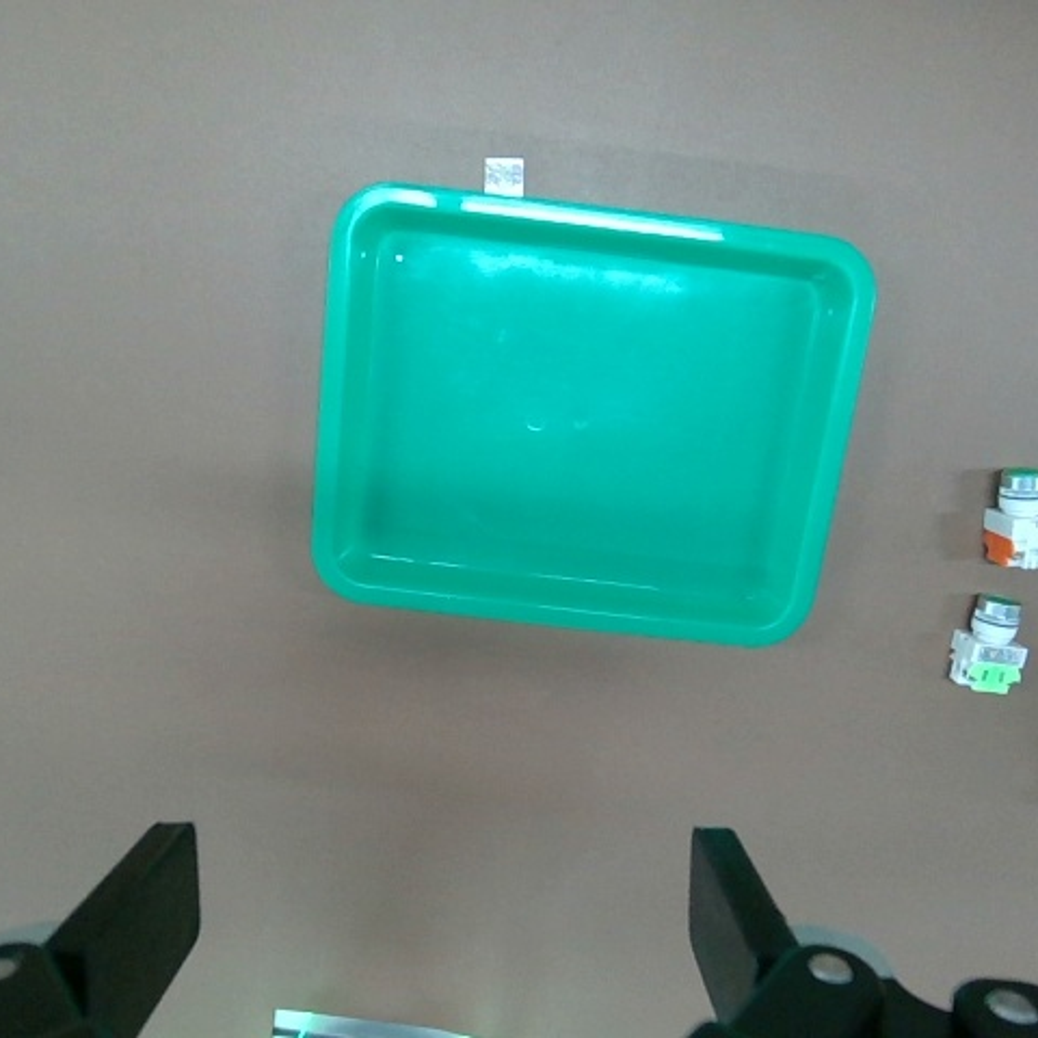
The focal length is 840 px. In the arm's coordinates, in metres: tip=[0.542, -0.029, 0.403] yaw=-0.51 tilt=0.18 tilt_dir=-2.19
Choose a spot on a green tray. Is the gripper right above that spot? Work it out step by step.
Green tray: pixel (329, 543)
Spot straight below the gripper: (496, 460)
Error right in the picture ≈ -0.108 m
Error up in the picture ≈ -0.048 m
Picture right, in the arm's axes = (cos(yaw), sin(yaw)) = (cos(-0.51), sin(-0.51)) = (0.873, -0.488)
Picture up, in the arm's axes = (-sin(yaw), cos(yaw)) = (0.488, 0.873)
Move = error right × picture right + error up × picture up = -0.108 × (0.873, -0.488) + (-0.048) × (0.488, 0.873) = (-0.118, 0.011) m
Goal = tip + move = (0.542, -0.029) + (-0.118, 0.011) = (0.424, -0.018) m
Length of the move = √((-0.118)² + 0.011²) = 0.119 m
Lined up (within 0.02 m)? 0.119 ≥ 0.02, so no
